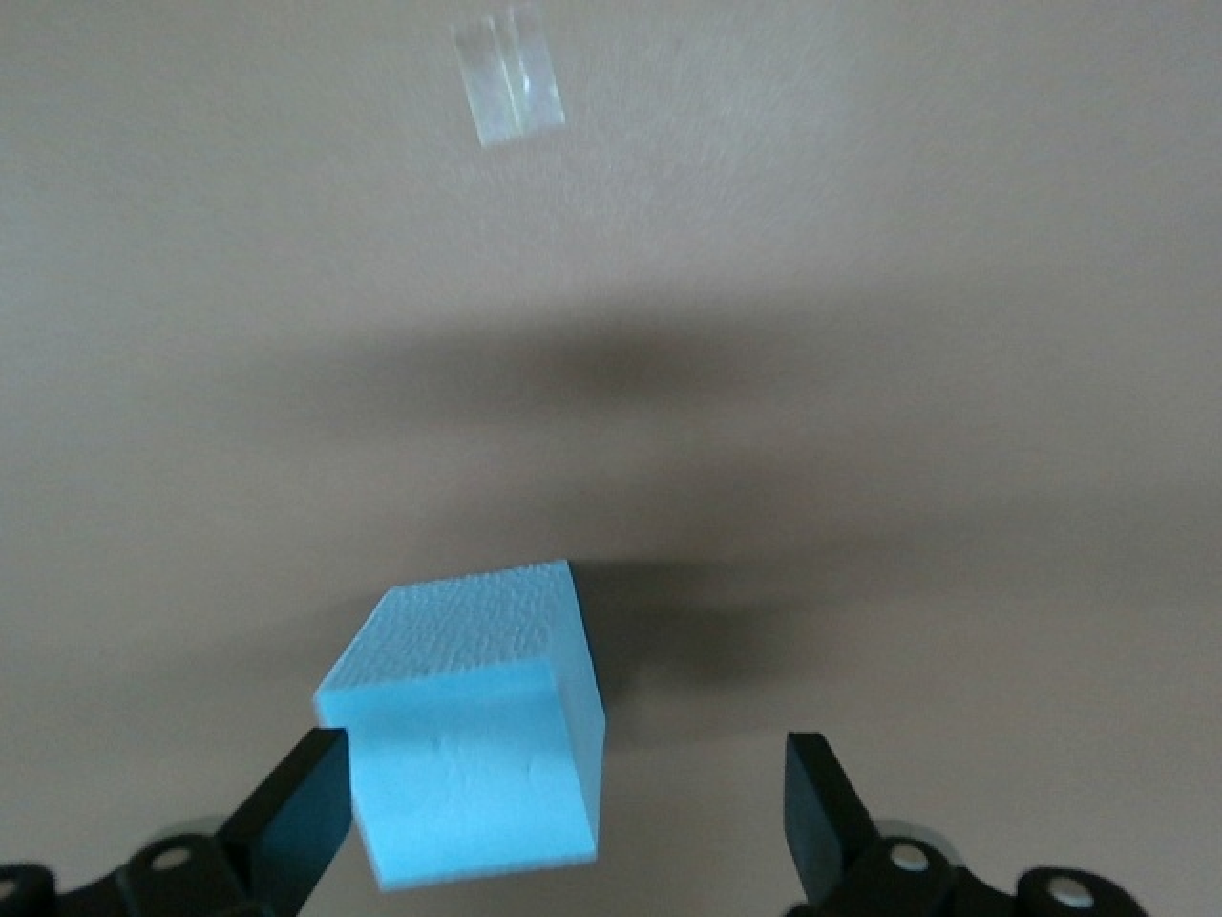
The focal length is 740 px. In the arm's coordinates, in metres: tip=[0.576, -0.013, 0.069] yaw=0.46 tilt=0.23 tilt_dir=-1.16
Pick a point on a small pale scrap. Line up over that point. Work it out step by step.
Small pale scrap: at (503, 48)
Spot straight below the gripper: (571, 741)
Offset right in the image ≈ -0.016 m
Offset up in the image ≈ 0.152 m
Image right, in the arm's axes = (cos(yaw), sin(yaw)) = (cos(0.46), sin(0.46)) = (0.896, 0.444)
Image up, in the arm's axes = (-sin(yaw), cos(yaw)) = (-0.444, 0.896)
Move = offset right × image right + offset up × image up = -0.016 × (0.896, 0.444) + 0.152 × (-0.444, 0.896) = (-0.082, 0.129) m
New position = tip + move = (0.576, -0.013) + (-0.082, 0.129) = (0.494, 0.116) m
Length of the move = √((-0.082)² + 0.129²) = 0.153 m
Already lined up (within 0.02 m)? 0.153 ≥ 0.02, so no
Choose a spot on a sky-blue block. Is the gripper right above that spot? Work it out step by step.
Sky-blue block: at (461, 692)
Spot straight below the gripper: (571, 741)
Offset right in the image ≈ -0.024 m
Offset up in the image ≈ 0.012 m
Image right, in the arm's axes = (cos(yaw), sin(yaw)) = (cos(0.46), sin(0.46)) = (0.896, 0.444)
Image up, in the arm's axes = (-sin(yaw), cos(yaw)) = (-0.444, 0.896)
Move = offset right × image right + offset up × image up = -0.024 × (0.896, 0.444) + 0.012 × (-0.444, 0.896) = (-0.027, 0.000) m
New position = tip + move = (0.576, -0.013) + (-0.027, 0.000) = (0.549, -0.013) m
Length of the move = √((-0.027)² + 0.000²) = 0.027 m
Lined up (within 0.02 m)? 0.027 ≥ 0.02, so no
